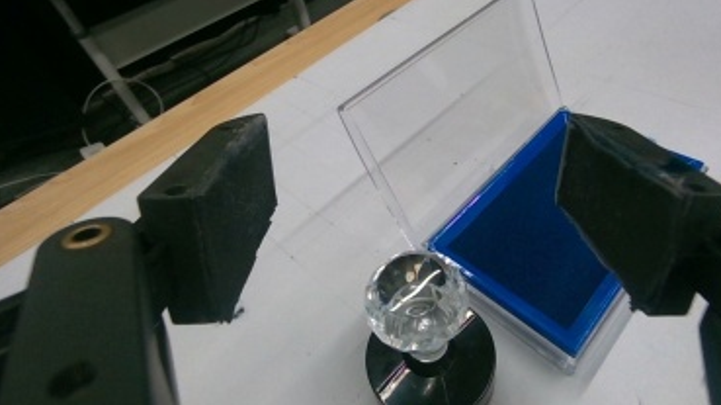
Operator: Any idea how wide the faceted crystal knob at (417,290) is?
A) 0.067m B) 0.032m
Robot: B
